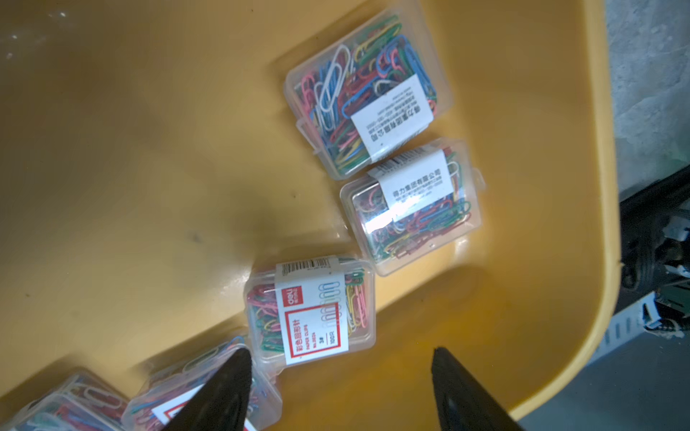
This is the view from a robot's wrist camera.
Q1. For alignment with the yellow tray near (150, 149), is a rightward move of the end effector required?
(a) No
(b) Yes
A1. a

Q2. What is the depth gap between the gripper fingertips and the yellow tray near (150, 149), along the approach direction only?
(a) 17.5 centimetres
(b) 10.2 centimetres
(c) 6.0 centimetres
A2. c

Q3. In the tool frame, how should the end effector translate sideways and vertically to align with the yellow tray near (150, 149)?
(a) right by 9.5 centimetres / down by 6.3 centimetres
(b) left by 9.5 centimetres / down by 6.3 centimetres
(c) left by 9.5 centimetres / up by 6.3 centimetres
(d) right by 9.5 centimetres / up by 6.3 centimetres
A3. c

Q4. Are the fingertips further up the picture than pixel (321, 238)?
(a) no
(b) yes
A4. a

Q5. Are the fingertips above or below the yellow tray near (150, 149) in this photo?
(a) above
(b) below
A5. b

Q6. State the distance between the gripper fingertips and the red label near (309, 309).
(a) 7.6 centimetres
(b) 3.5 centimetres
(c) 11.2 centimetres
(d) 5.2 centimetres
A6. b

